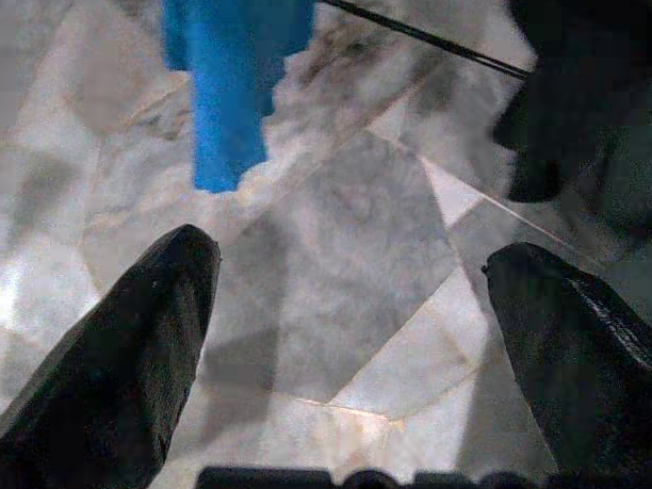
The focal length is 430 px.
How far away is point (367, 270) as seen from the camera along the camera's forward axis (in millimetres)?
748

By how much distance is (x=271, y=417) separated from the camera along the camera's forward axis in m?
0.672

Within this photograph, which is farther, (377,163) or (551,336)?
(377,163)

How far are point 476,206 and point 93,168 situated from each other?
696 millimetres

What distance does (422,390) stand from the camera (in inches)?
27.88

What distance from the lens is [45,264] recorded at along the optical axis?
0.706 m

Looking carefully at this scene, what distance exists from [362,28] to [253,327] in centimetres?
65.4

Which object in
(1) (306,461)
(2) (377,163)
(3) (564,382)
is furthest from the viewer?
(2) (377,163)

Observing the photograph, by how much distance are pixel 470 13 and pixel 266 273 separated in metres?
0.721

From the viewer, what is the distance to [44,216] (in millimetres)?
733

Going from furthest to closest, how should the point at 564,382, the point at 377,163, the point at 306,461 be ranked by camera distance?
the point at 377,163 → the point at 306,461 → the point at 564,382

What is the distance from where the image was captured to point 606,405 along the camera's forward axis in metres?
0.065

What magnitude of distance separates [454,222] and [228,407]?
49.6 cm

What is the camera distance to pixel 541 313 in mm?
82

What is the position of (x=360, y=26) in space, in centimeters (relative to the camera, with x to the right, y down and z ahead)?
(7.3, -46.0, 90.8)

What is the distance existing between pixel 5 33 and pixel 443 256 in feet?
3.119

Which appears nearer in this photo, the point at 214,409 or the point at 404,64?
the point at 214,409

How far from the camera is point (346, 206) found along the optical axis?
77.8cm

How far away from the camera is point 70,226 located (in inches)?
28.73

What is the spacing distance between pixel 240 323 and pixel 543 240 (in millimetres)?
566

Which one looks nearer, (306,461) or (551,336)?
(551,336)

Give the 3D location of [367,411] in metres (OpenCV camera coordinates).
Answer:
(0.065, 0.265, 0.689)

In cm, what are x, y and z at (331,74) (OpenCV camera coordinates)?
(1.2, -34.2, 86.8)
